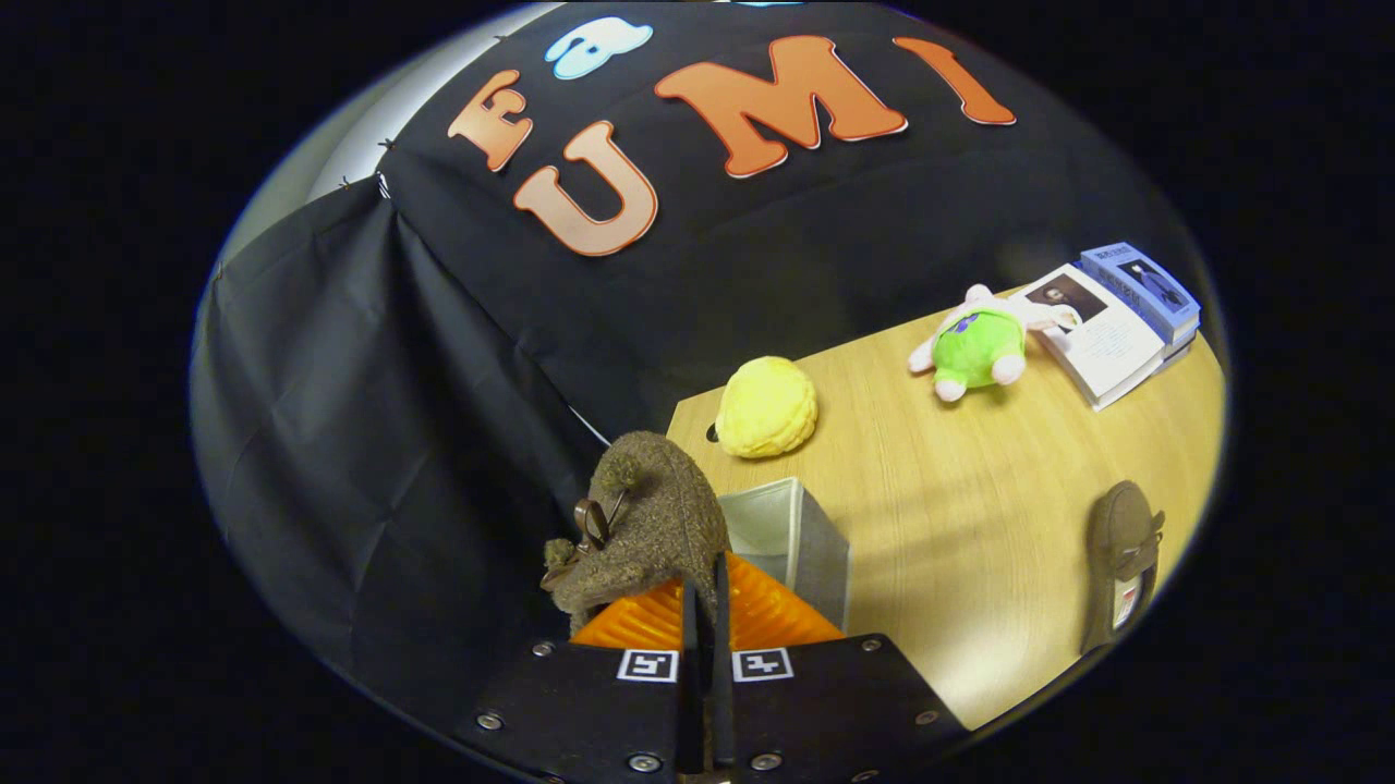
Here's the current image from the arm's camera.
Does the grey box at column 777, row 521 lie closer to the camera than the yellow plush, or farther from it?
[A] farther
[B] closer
B
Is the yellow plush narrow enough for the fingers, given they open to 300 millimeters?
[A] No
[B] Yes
B
